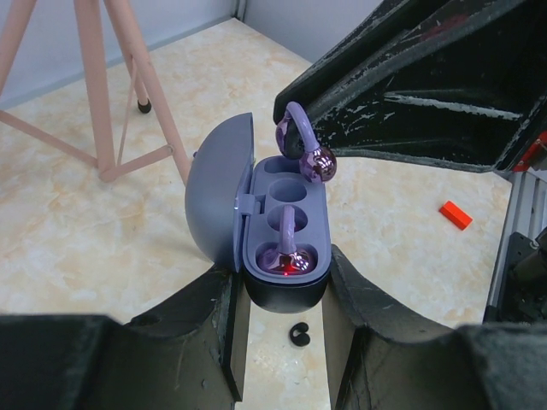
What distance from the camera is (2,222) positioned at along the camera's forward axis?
42.0 cm

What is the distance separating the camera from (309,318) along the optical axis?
44.0 cm

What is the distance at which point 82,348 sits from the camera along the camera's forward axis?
0.033 meters

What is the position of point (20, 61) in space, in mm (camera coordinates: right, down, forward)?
(-364, -206, 537)

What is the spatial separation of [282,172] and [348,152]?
0.026 meters

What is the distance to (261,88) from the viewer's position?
27.79 inches

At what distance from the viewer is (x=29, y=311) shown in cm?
37.1

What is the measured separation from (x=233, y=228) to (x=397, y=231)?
505 mm

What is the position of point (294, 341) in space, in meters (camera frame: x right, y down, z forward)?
(0.024, 0.153, 0.414)

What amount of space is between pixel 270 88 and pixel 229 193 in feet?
2.136

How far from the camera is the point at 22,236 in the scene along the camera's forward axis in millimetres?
417

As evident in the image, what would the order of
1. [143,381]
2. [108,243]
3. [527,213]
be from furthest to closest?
[527,213] → [108,243] → [143,381]

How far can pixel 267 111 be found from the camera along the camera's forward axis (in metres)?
0.667

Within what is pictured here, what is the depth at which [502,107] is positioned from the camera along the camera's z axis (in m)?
0.121

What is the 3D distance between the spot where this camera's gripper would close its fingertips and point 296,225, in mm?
28

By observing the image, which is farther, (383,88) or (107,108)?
(107,108)

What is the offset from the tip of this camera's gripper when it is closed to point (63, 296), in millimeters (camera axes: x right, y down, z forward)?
(-222, 76, 239)

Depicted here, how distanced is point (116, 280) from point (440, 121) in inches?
15.03

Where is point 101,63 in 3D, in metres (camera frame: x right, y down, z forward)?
(-0.159, -0.131, 0.345)

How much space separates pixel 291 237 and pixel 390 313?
3.8 centimetres

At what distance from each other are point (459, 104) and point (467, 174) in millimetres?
661

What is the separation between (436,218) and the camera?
602 mm

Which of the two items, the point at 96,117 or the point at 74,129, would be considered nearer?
the point at 96,117

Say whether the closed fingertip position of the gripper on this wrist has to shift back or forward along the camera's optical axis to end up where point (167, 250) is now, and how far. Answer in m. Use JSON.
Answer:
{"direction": "forward", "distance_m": 0.300}

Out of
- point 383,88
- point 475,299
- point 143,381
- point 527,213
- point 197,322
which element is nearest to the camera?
point 143,381

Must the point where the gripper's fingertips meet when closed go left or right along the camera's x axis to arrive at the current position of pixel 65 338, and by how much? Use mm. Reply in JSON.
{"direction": "left", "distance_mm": 23}
